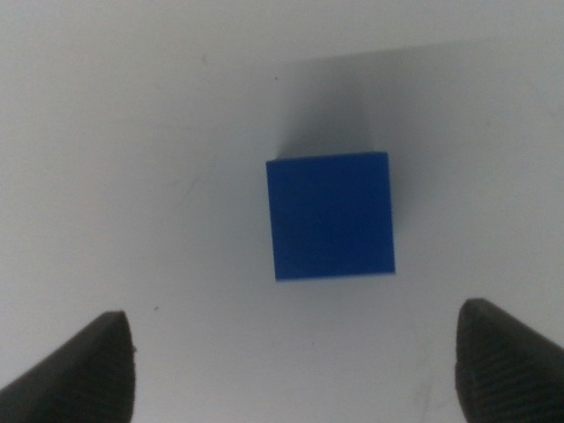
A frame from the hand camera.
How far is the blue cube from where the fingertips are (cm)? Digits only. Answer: 8.6
